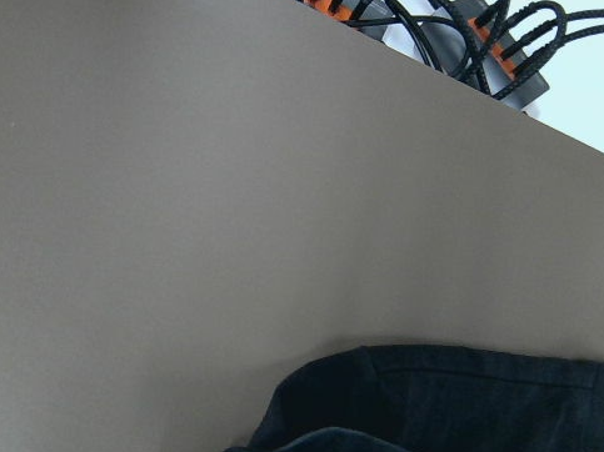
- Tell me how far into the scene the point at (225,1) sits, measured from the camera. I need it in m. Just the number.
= 0.319
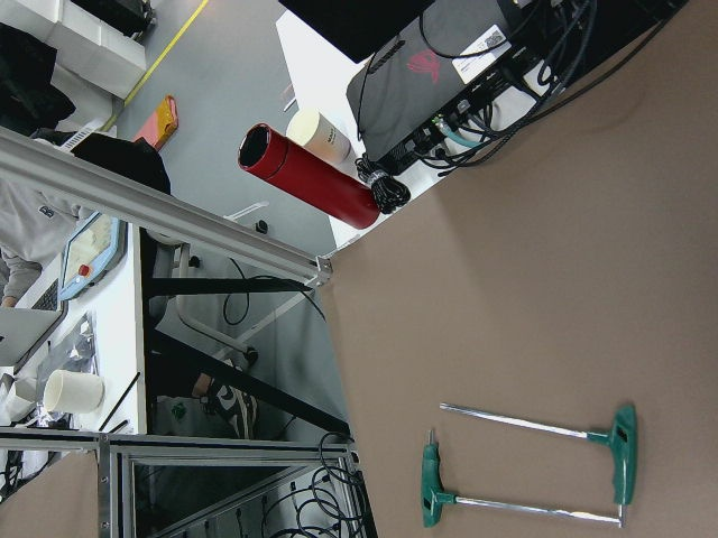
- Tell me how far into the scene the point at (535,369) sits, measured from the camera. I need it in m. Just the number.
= 0.508
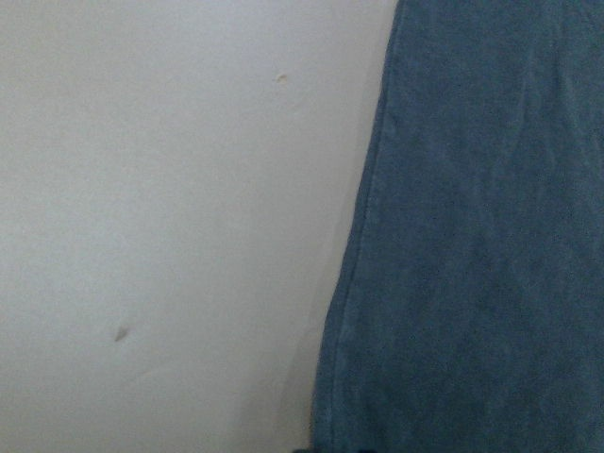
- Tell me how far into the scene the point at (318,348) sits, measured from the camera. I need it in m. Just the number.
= 0.151
